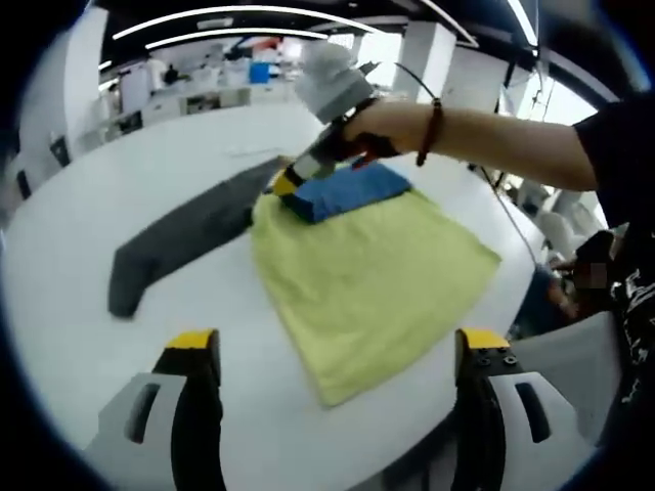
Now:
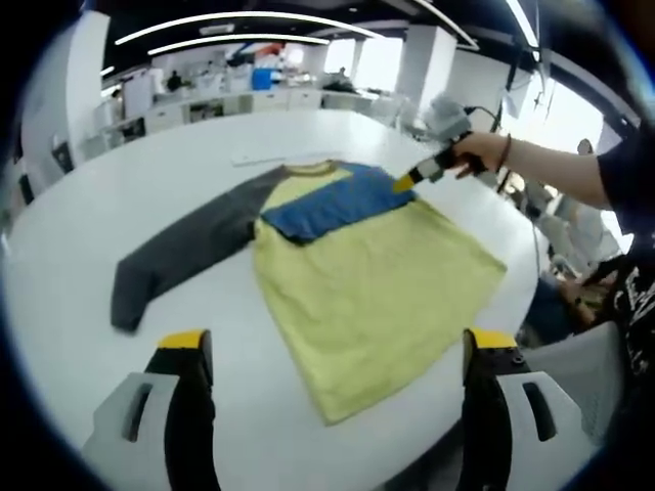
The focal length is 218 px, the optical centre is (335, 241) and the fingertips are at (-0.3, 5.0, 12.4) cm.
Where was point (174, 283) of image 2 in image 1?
[171, 268]
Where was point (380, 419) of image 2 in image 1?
[378, 404]
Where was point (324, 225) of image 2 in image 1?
[321, 212]
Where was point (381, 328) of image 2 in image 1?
[377, 313]
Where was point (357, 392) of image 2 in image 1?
[355, 376]
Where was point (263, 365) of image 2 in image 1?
[261, 348]
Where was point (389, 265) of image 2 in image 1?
[385, 252]
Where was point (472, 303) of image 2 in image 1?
[467, 292]
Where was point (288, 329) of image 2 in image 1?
[285, 313]
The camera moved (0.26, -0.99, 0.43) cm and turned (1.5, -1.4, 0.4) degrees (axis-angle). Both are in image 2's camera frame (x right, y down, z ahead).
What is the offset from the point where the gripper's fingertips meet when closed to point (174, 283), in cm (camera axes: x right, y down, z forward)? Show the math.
In image 1: (171, 268)
Lens distortion: too large to triangulate
Depth by eye: about 20.1 cm
Right of the camera: about -19.1 cm
Down from the camera: about 5.0 cm
From the fingertips = (right, down, depth) - fingertips = (-19.1, 5.0, 20.1) - (-0.3, 5.0, 12.4) = (-18.8, 0.0, 7.7) cm
Between the fingers? no
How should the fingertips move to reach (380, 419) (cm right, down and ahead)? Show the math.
In image 1: (378, 404)
Lens distortion: too large to triangulate
Depth by eye: about 14.0 cm
Right of the camera: about 3.9 cm
Down from the camera: about 15.7 cm
From the fingertips = (right, down, depth) - fingertips = (3.9, 15.7, 14.0) - (-0.3, 5.0, 12.4) = (4.2, 10.7, 1.6) cm
Between the fingers? no
